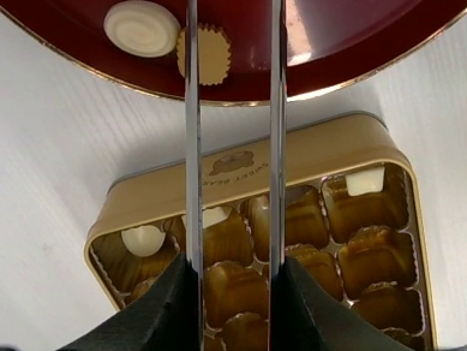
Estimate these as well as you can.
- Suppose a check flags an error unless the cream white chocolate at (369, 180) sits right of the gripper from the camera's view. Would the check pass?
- Yes.
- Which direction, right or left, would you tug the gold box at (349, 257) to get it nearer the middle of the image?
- Left.
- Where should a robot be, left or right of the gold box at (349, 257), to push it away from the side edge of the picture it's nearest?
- Right.
